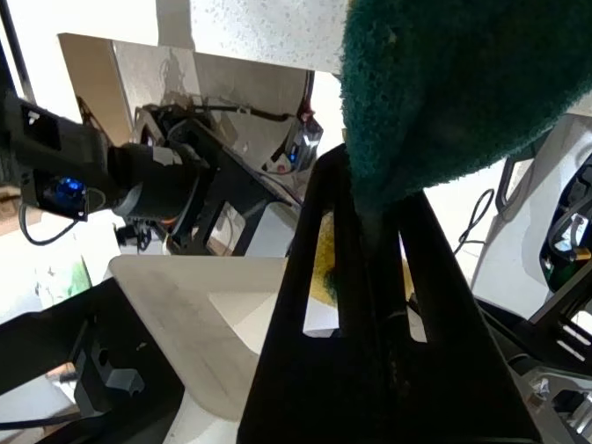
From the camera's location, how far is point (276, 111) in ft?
7.120

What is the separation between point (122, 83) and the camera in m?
3.445

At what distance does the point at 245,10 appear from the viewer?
0.454 m

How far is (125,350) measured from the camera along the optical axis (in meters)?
0.290

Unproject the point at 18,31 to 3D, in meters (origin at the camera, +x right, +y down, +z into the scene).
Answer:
(-0.649, -0.447, 1.300)

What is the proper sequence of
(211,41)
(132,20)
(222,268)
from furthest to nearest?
1. (132,20)
2. (211,41)
3. (222,268)

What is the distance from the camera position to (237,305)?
0.351m

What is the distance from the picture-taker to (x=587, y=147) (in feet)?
2.989

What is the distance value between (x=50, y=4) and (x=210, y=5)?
2.106 feet

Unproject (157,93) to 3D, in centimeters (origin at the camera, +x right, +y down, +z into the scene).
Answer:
(-75.4, -70.5, 306.0)

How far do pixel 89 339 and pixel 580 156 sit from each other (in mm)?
873

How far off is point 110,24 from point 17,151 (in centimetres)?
32.5

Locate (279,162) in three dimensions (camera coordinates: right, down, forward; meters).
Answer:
(-0.063, -0.230, 2.142)

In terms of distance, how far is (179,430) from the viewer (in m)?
0.272

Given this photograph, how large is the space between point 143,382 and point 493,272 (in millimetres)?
1007

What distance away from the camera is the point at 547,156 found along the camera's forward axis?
983 millimetres

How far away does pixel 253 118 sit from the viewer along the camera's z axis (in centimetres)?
229.9

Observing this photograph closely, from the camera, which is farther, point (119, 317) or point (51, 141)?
point (51, 141)

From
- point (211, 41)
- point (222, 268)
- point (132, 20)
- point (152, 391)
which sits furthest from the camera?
point (132, 20)

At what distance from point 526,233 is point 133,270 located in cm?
90.2

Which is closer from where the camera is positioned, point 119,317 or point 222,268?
point 119,317

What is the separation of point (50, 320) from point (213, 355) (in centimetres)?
9.0

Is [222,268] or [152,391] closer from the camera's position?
[152,391]
